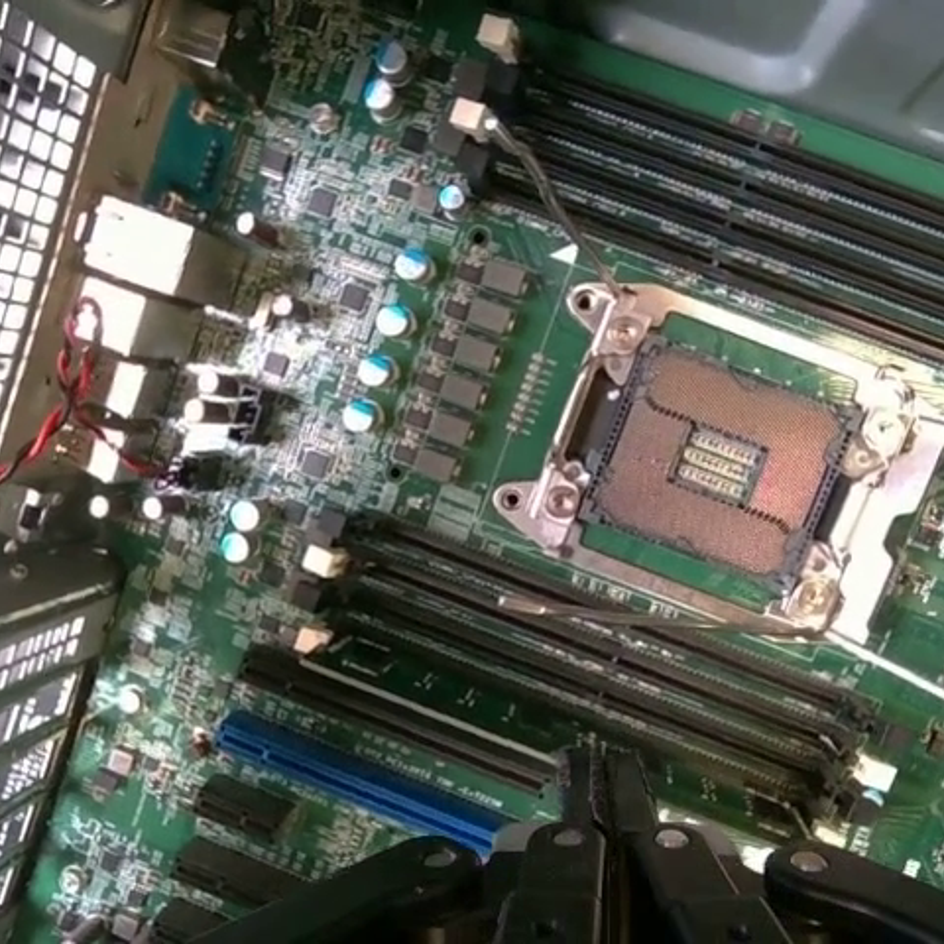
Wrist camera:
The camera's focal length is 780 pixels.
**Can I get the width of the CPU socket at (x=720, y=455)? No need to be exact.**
Around 9 cm across.

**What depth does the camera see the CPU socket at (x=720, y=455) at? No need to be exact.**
The camera is 20 cm from the CPU socket at (x=720, y=455).

